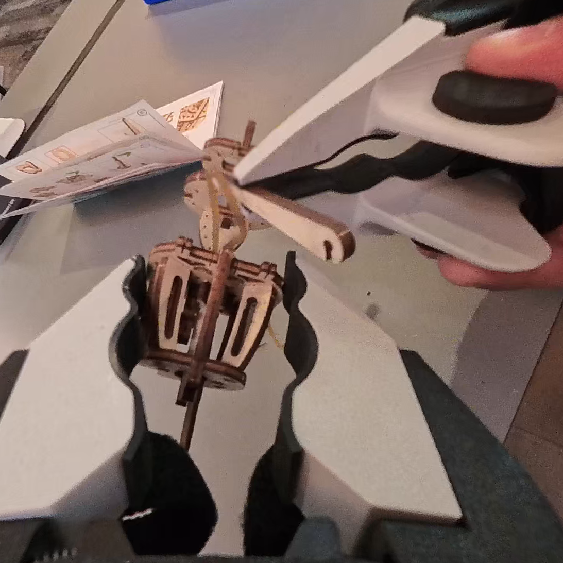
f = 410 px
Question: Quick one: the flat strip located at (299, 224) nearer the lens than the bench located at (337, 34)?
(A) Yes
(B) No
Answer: (A)

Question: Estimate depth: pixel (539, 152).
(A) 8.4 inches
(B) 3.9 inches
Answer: (B)

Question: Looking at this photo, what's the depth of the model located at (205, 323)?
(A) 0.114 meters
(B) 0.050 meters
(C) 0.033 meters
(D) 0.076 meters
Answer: (A)

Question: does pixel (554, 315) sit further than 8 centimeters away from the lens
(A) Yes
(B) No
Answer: (A)

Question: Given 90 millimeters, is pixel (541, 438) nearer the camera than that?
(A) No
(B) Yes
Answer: (A)

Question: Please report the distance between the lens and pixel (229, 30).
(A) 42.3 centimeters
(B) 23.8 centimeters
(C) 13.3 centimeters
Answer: (A)

